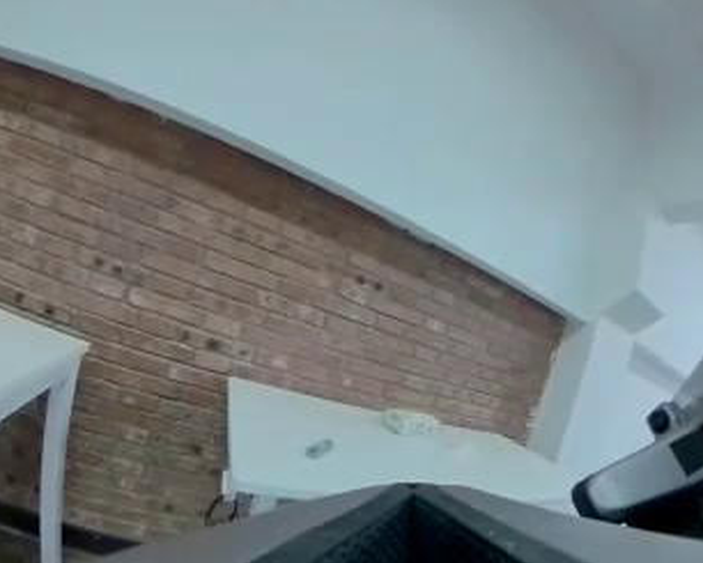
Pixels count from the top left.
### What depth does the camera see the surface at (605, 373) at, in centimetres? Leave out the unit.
137.8

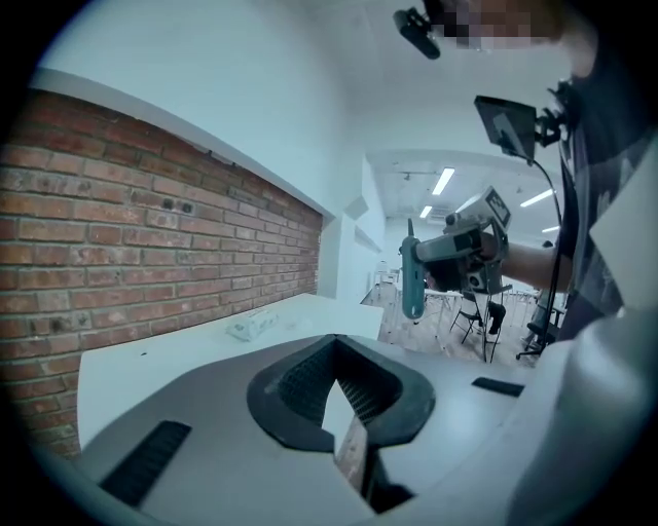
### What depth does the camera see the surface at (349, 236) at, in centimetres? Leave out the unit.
147.8

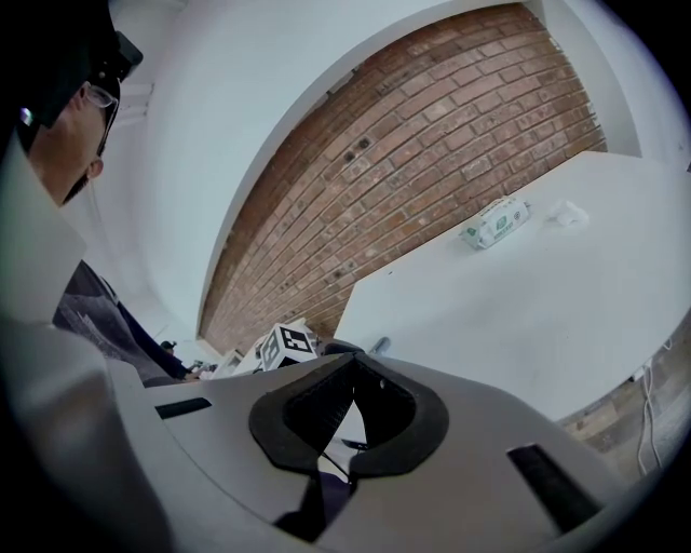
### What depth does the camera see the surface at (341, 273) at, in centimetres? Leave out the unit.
79.7

